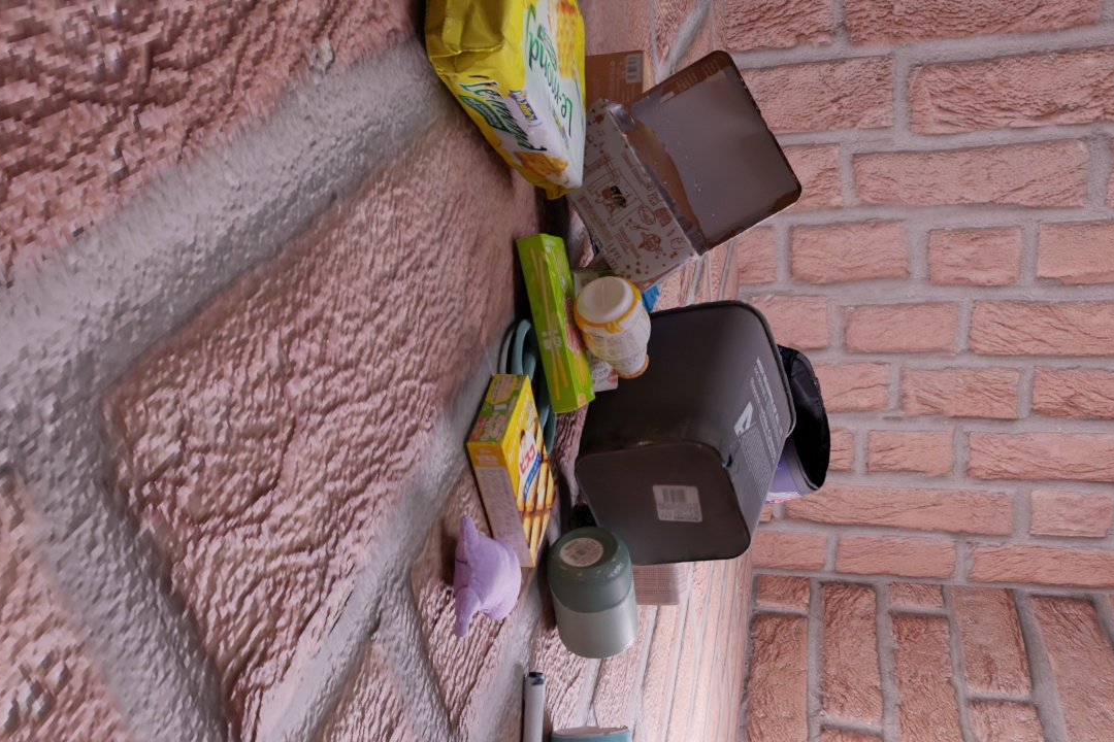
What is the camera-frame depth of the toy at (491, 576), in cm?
70.0
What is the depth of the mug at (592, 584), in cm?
93.5
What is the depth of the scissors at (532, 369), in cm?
86.8
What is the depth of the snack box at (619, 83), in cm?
105.3
